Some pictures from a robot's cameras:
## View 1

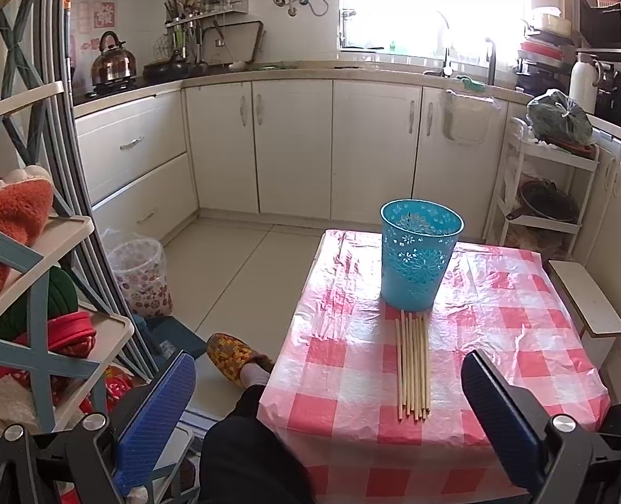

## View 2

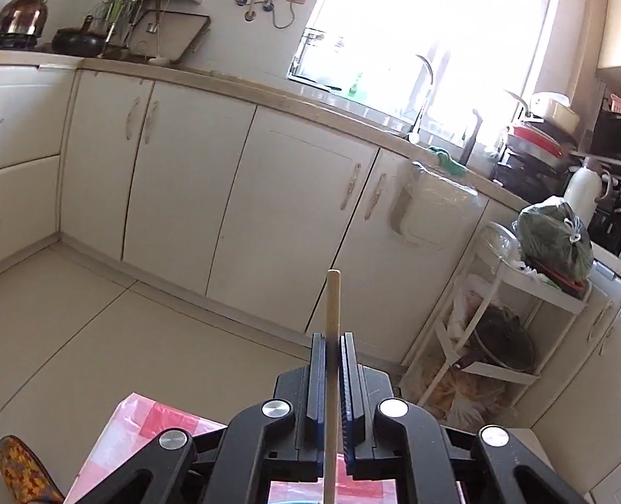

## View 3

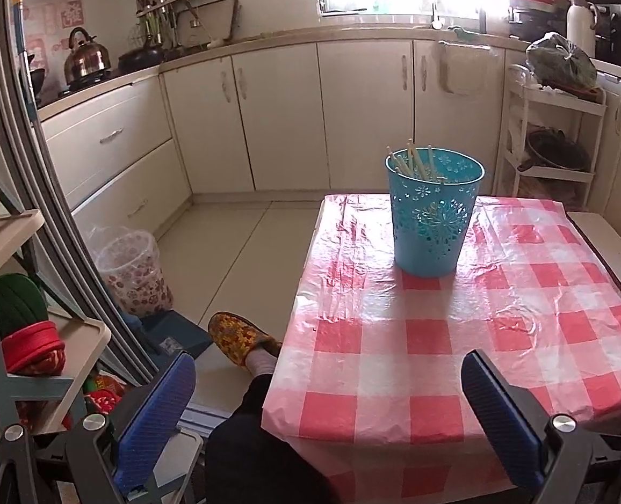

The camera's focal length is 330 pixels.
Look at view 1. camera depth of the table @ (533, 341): 457 millimeters
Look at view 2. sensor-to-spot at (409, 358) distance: 1096 millimeters
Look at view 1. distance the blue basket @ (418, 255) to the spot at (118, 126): 1202 millimeters
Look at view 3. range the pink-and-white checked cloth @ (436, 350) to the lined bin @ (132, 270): 888 millimeters
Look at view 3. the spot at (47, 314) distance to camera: 312 millimeters
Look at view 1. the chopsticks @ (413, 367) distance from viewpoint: 439 millimeters
